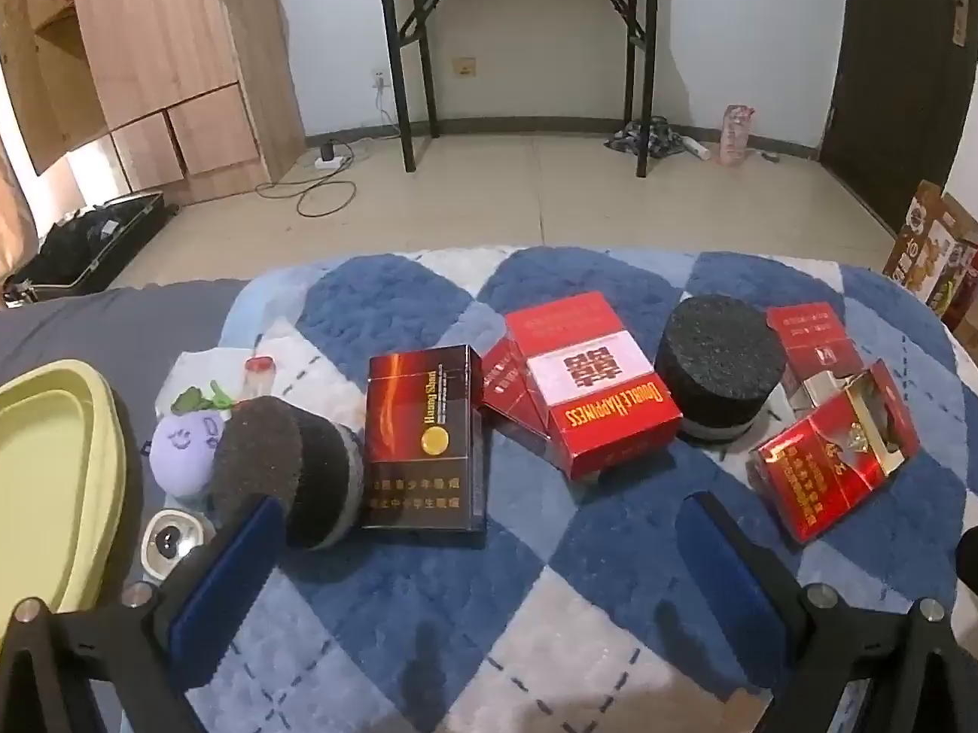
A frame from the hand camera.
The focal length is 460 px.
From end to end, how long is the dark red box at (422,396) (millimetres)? 90 millimetres
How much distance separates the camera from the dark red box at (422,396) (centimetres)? 23.0 centimetres
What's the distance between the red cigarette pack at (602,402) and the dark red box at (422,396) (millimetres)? 88 millimetres
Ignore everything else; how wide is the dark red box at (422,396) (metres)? 0.060 metres
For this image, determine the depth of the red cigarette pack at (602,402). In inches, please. 8.2 inches
